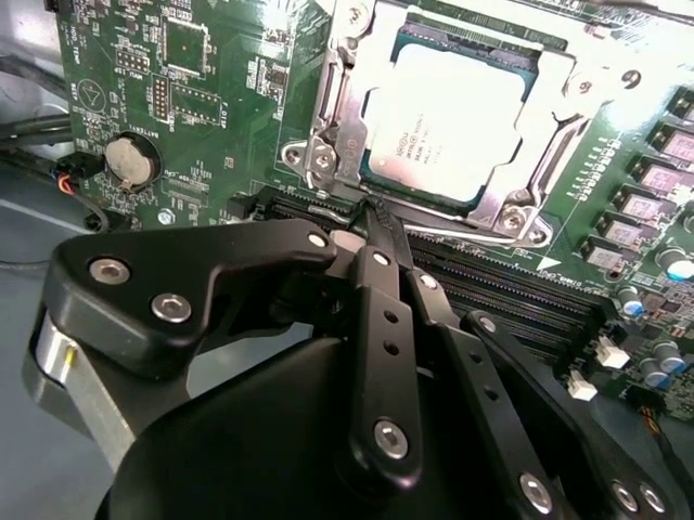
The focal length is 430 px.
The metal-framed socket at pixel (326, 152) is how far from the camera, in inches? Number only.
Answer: 6.0
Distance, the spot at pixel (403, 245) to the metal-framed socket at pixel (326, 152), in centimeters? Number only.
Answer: 4.3
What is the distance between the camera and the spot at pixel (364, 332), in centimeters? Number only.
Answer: 8.6
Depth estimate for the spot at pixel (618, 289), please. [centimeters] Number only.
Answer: 16.0
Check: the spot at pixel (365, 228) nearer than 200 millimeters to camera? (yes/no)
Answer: yes
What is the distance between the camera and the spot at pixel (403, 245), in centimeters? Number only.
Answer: 14.0
